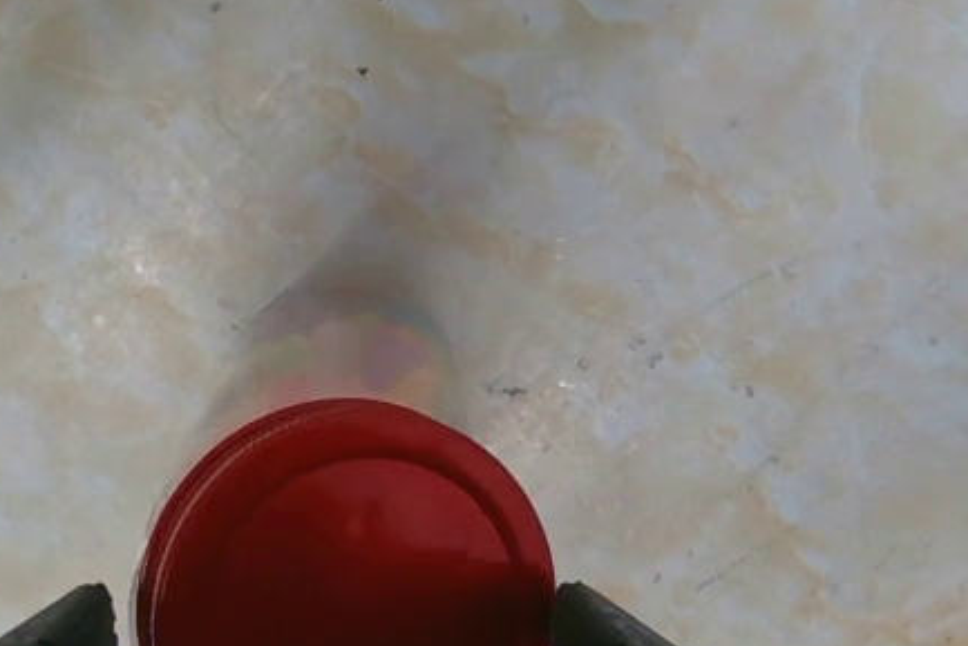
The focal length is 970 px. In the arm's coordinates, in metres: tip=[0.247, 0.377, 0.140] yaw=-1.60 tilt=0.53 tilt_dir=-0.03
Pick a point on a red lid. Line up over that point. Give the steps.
Red lid: pixel (343, 582)
Where the gripper would land: (334, 598)
Error right in the picture ~ 0.002 m
Error up in the picture ~ 0.006 m
Picture right, in the arm's axes = (cos(yaw), sin(yaw)) = (cos(-1.60), sin(-1.60)) = (-0.029, -1.000)
Picture up, in the arm's axes = (-sin(yaw), cos(yaw)) = (1.000, -0.029)
Move = error right * picture right + error up * picture up = 0.002 * (-0.029, -1.000) + 0.006 * (1.000, -0.029) = (0.006, -0.002) m
New position = tip + move = (0.247, 0.377) + (0.006, -0.002) = (0.253, 0.375) m
Length of the move = sqrt(0.006**2 + (-0.002)**2) = 0.006 m
Lined up to begin with (within 0.02 m)? 0.006 < 0.02, so yes
